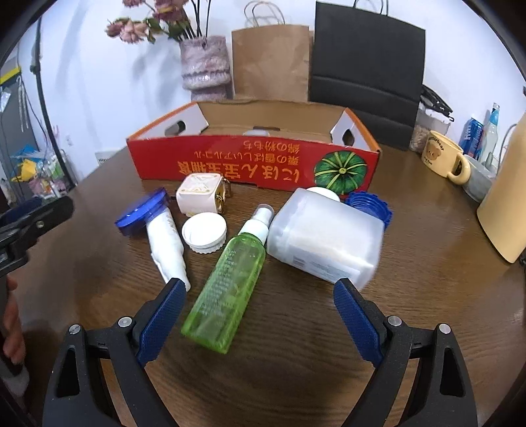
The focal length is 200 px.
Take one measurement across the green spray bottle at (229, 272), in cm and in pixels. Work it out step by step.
Real size ~ 2.9 cm
Endpoints: (215, 266), (255, 284)
Apparent size = sqrt((255 - 215)**2 + (284 - 266)**2) = 44 px
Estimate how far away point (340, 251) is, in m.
0.13
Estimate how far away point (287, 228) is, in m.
0.14
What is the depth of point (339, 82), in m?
0.33
